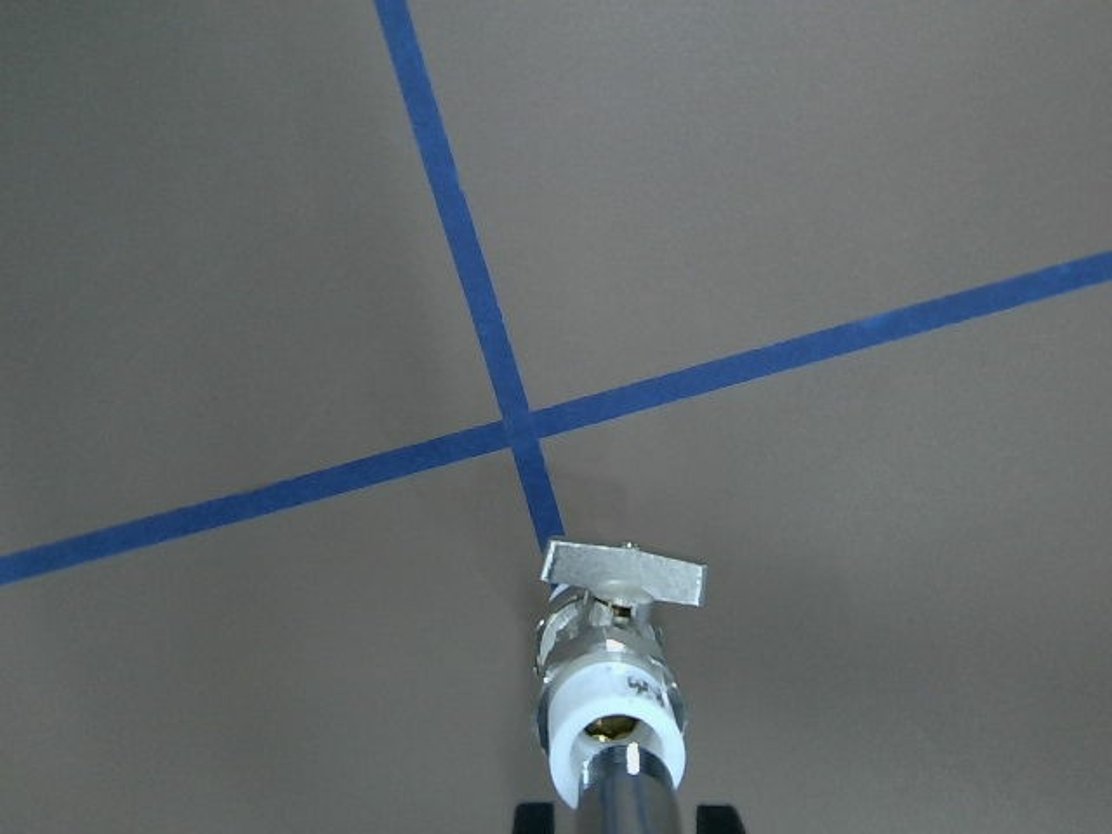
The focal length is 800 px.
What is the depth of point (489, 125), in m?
0.265
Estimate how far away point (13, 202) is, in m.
0.268
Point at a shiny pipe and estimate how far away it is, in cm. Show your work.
Pixel: (622, 796)
Edges: (581, 788), (673, 788)
Size in pixels = 673 - 581 = 92 px
Physical size ≈ 2.0 cm
Depth = focal length * physical size / size in pixels = 800 * 2.0 / 92 = 17.4 cm
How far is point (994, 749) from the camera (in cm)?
29.6
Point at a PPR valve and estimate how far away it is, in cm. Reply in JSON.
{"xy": [608, 688], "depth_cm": 20.0}
